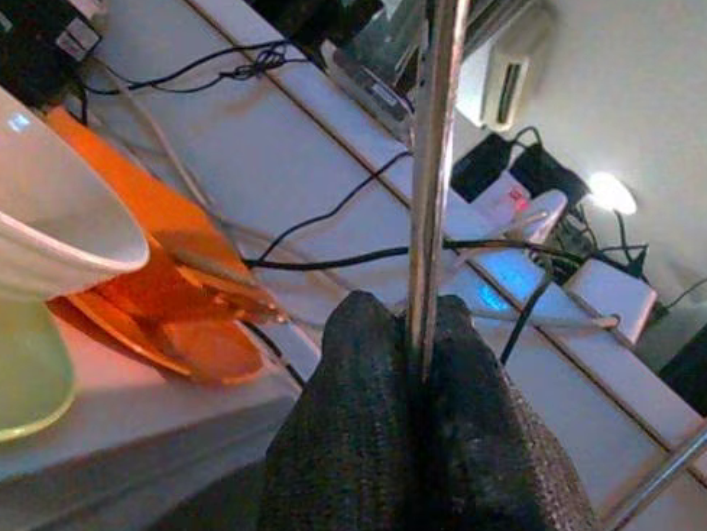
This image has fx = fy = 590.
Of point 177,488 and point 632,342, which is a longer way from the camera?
point 632,342
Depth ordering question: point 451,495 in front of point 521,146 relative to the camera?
yes
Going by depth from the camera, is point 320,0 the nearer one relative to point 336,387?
no
